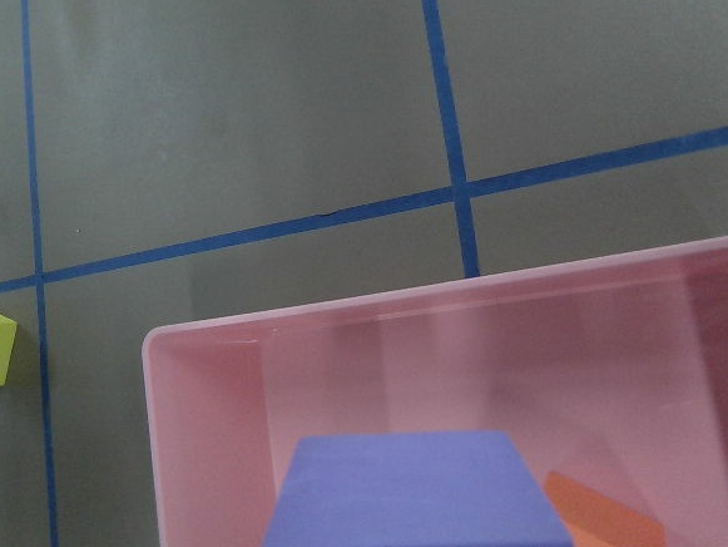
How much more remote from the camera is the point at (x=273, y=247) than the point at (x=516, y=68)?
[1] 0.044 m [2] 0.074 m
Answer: 2
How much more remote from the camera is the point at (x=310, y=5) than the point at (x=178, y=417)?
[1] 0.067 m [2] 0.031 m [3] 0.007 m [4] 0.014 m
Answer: 1
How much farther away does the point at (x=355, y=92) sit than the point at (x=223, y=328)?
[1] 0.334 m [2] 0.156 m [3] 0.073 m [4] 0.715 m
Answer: 3
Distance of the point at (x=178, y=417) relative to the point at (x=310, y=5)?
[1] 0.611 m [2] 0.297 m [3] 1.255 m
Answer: 2
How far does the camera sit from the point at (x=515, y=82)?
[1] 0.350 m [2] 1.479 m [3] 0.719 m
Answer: 1
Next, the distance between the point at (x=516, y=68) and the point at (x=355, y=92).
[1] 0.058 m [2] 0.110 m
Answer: 2
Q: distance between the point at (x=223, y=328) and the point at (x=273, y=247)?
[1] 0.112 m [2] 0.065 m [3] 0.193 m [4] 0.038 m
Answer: 1
